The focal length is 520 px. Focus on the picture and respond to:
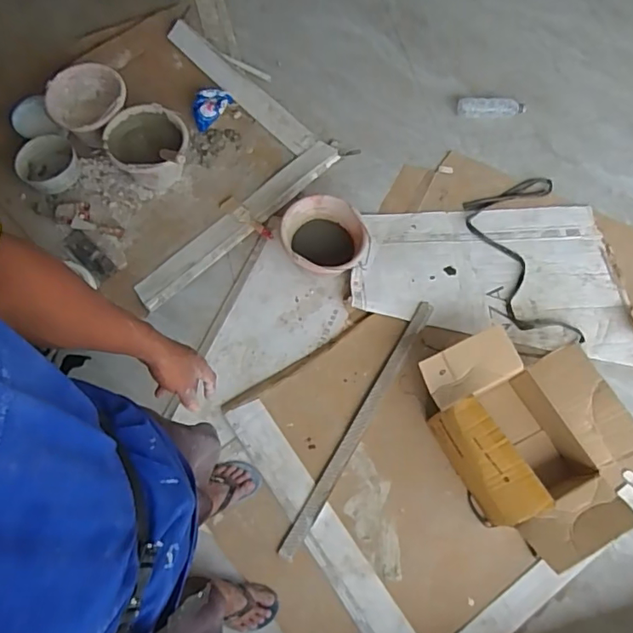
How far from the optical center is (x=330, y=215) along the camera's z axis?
154.6 centimetres

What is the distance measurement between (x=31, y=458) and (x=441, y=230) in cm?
152.5

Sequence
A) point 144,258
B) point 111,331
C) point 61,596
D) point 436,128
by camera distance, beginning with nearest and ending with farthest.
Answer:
point 61,596 < point 111,331 < point 144,258 < point 436,128

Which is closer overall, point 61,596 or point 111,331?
point 61,596

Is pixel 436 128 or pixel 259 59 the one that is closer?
pixel 436 128

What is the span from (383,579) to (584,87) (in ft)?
5.802

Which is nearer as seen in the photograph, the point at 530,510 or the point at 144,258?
the point at 530,510

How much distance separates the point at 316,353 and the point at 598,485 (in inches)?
30.92

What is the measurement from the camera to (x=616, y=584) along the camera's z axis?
1.307 metres

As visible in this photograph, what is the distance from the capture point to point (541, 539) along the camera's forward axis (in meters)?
1.201

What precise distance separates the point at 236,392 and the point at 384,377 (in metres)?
0.416

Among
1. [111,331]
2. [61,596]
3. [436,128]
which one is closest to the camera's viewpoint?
[61,596]

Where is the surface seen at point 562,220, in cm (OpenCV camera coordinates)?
(80.7, -31.4, 169.4)

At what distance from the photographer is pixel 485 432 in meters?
1.208

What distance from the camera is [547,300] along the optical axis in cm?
157.7

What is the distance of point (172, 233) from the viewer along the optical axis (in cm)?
165.4

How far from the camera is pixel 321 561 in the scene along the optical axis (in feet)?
4.242

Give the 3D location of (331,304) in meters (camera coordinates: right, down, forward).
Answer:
(0.045, -0.037, 1.559)

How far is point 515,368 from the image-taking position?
1351 millimetres

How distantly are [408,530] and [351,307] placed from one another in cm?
62.9

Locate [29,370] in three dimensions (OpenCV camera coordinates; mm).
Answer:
(-170, 32, 305)

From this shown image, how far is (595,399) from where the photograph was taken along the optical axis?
127.2cm

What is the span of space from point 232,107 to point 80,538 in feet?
5.630
